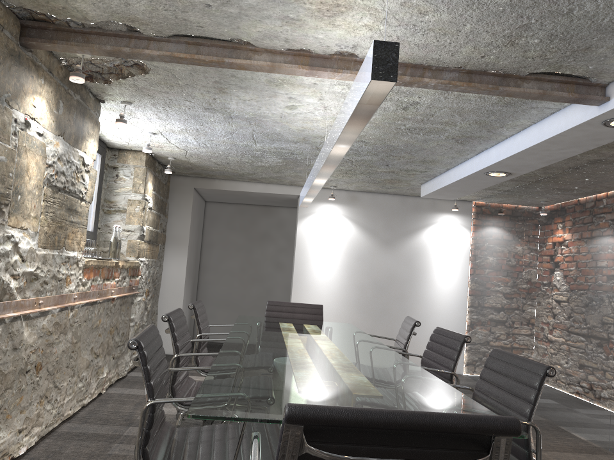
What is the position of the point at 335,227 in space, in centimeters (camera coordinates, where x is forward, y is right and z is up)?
(699, 35, 3)

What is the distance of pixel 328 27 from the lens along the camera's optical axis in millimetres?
2439

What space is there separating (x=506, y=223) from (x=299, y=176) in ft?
7.52

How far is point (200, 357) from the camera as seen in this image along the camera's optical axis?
12.2 ft

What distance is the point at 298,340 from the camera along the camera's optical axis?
319 cm

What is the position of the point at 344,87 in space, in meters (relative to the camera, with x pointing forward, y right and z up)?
(3.21, 0.21, 0.80)

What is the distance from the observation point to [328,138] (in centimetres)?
264

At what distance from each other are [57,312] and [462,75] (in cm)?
264

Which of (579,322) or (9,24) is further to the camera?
(579,322)

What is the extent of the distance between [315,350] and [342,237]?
165 inches

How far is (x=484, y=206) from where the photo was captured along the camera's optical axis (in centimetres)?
675

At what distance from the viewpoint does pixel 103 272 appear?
4.24m

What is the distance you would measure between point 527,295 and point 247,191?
3395 mm

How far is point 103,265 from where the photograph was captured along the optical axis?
13.8 feet

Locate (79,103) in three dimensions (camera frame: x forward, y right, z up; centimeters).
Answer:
(348, -140, 77)

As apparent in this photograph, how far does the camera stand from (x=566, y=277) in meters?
4.80

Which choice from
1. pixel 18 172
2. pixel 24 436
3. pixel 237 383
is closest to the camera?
pixel 237 383

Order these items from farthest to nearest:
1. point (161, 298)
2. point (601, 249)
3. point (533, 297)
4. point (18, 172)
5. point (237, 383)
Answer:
1. point (161, 298)
2. point (533, 297)
3. point (601, 249)
4. point (18, 172)
5. point (237, 383)

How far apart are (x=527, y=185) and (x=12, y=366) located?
4759 mm

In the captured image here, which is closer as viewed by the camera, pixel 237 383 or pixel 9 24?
pixel 237 383

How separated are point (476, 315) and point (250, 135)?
3.71m

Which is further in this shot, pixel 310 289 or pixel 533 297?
pixel 310 289

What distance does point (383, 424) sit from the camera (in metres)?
1.10
